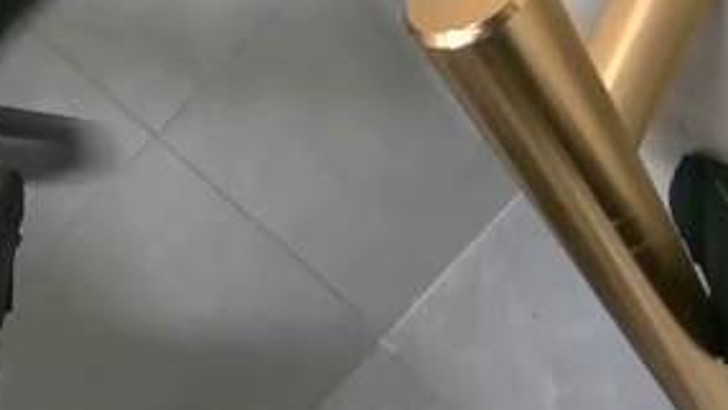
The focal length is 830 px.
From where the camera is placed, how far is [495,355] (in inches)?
33.73

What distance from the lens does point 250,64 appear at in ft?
2.049

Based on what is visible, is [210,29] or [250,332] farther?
[250,332]

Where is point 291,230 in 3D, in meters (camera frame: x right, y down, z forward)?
(-0.065, 0.022, 0.738)

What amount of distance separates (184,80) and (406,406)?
0.453 m

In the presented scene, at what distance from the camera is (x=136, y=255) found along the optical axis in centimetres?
68.6

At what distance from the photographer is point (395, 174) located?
0.755 m

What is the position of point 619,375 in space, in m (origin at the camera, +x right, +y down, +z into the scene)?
(0.229, 0.154, 0.775)

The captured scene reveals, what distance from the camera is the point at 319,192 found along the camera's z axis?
727 millimetres

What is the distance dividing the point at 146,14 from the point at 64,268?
0.752ft

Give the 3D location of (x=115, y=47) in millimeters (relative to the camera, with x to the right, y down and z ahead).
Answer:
(-172, -110, 568)

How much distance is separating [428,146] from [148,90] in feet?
0.878

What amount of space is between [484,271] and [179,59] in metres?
0.432

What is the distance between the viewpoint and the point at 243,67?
2.043 feet

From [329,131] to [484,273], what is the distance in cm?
28.5

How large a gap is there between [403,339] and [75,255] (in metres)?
0.389

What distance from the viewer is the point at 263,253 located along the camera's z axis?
74.2 cm

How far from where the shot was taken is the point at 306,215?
0.737 metres

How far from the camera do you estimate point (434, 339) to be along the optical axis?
0.903 metres
